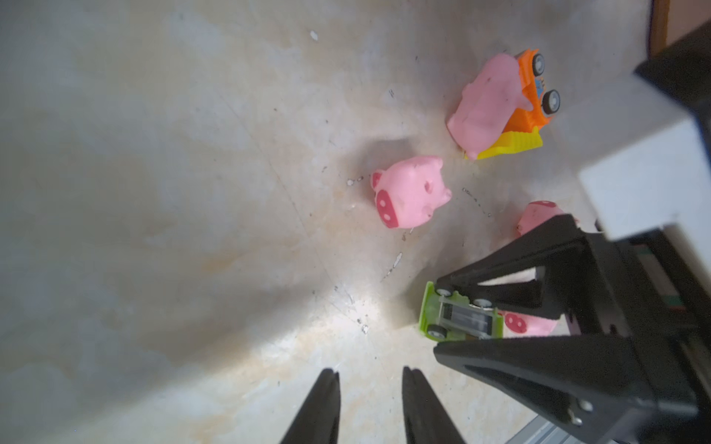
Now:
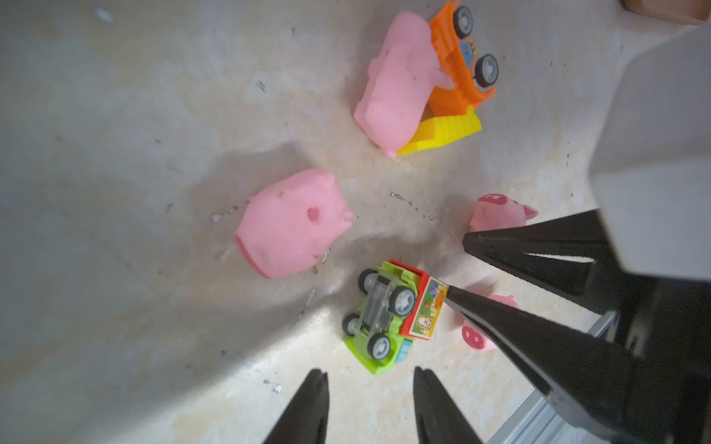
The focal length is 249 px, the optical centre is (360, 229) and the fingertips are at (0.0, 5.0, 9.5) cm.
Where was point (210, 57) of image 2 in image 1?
[365, 69]
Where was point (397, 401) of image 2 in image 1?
[445, 370]
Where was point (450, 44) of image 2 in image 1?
[528, 79]
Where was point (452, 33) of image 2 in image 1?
[530, 72]
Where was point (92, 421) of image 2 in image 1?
[251, 317]
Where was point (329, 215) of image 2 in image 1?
[436, 189]
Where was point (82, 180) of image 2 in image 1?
[282, 139]
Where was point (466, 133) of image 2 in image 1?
[531, 146]
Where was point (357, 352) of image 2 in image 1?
[420, 318]
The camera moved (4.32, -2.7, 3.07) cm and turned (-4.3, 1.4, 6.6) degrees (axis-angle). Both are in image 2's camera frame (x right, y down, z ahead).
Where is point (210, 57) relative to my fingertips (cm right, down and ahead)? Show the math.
Same point in image 1: (365, 69)
Lens distortion: small
Corrected for the turn = (365, 69) rotated by (4.3, -1.4, -6.6) degrees = (338, 42)
Parallax in x = 338 − 210 = 128 px
Pixels from centre = 338 − 360 = -22 px
Depth = (focal length × move right − pixels from centre × move ahead) ÷ parallax = (249 × 4.32 − (-22) × 3.07) ÷ 128 = (1075.68 − (-67.54)) ÷ 128 = 1143.22 ÷ 128 = 8.9 cm
Right of the camera ≈ -5.4 cm
Down from the camera ≈ -5.7 cm
From the fingertips = (right, down, depth) − fingertips = (-5.4, -5.7, 8.9) − (0.0, 5.0, 9.5) = (-5.4, -10.7, -0.6) cm
Between the fingers? no
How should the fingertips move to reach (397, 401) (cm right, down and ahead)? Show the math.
Same point in image 1: (445, 370)
Lens distortion: small
Corrected for the turn = (445, 370) rotated by (4.3, -1.4, -6.6) degrees = (449, 336)
Parallax in y = 336 − 401 = -65 px
Pixels from centre = 336 − 229 = 107 px
Depth = (focal length × move down − pixels from centre × move ahead) ÷ parallax = (249 × (-2.7) − 107 × 3.07) ÷ (-65) = (-672.3 − 328.49) ÷ (-65) = -1000.79 ÷ (-65) = 15.4 cm
Right of the camera ≈ 2.3 cm
Down from the camera ≈ 9.9 cm
From the fingertips = (right, down, depth) − fingertips = (2.3, 9.9, 15.4) − (0.0, 5.0, 9.5) = (2.3, 4.9, 5.9) cm
Between the fingers? no
